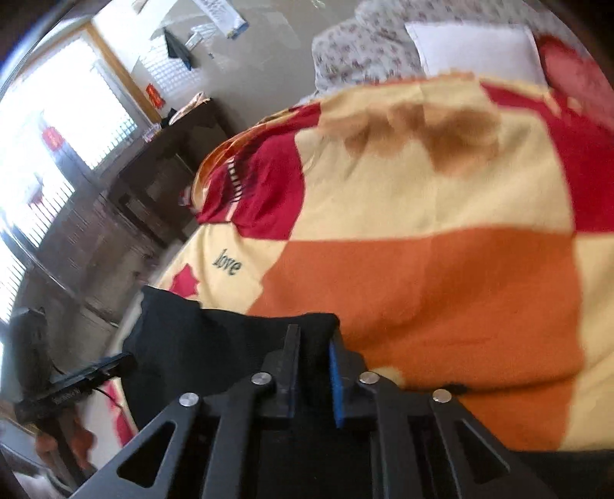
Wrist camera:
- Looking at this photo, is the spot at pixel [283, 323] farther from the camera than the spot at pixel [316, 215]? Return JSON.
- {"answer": false}
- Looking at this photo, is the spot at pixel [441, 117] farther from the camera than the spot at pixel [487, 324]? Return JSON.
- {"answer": true}
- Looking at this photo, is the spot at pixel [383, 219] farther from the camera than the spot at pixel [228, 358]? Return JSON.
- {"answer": true}
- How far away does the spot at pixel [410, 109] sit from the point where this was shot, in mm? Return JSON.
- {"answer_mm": 156}
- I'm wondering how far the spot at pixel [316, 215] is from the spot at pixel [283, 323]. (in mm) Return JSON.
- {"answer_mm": 120}
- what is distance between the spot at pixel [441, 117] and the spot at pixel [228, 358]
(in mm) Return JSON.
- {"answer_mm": 248}
